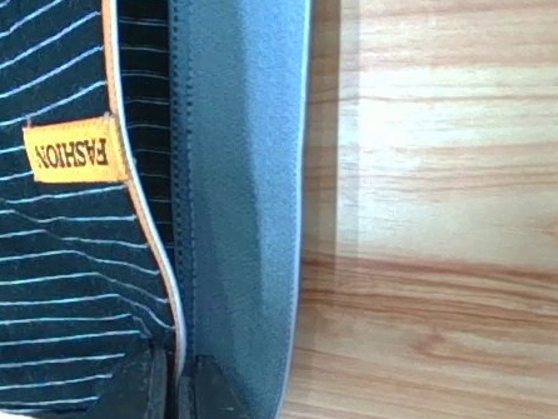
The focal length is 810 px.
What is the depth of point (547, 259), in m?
0.132
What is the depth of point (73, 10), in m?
0.149
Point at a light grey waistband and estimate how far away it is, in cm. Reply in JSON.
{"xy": [243, 118], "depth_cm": 14.1}
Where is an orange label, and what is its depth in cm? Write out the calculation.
Pixel: (74, 150)
Opposite edges: (71, 121), (79, 183)
Size in the image = sqrt((79 - 71)**2 + (183 - 121)**2) = 63 px
Physical size ~ 1.2 cm
Distance = focal length * physical size / size in the image = 810 * 1.2 / 63 = 15.4 cm
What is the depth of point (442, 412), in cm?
14.7
